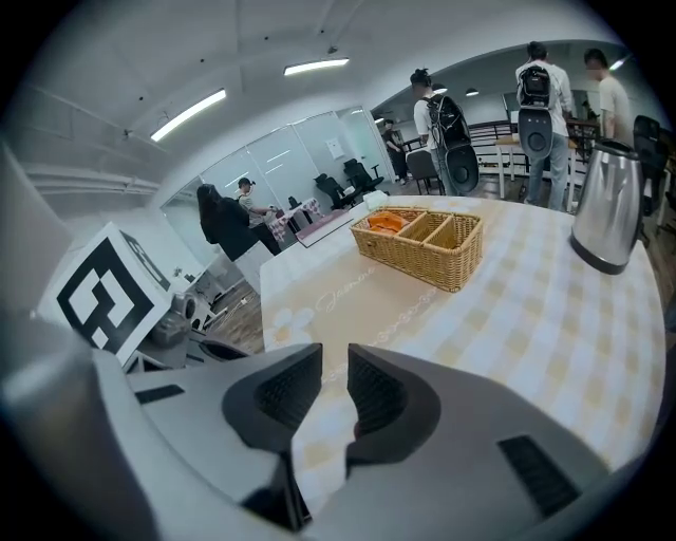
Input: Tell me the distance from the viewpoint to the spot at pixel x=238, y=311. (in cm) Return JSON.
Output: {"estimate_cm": 222.9}
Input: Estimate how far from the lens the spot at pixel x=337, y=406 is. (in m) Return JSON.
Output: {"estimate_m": 0.183}
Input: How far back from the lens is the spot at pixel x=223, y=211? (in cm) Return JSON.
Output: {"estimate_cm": 135.9}
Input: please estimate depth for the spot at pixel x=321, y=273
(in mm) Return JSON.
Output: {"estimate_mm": 487}
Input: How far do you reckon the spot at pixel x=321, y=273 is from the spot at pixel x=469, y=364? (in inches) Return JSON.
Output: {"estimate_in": 16.3}
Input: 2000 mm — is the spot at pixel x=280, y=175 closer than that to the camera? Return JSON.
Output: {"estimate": false}
